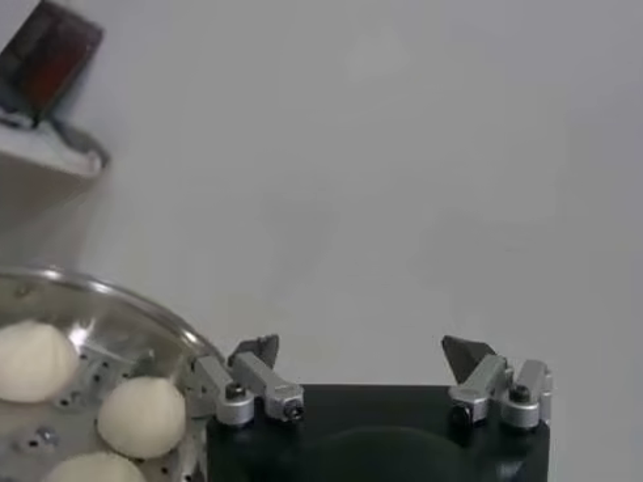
Of point (372,173) and the steamer at (77,280), the camera is farther from point (372,173).
Point (612,66) sits 389 mm from the camera.
Along the camera's viewing axis, point (499,301) is 410 mm out.
In the real scene, point (299,109) and the steamer at (77,280) are separated by 355 mm, point to point.
The distance from the camera to point (37,343) is 377 mm.
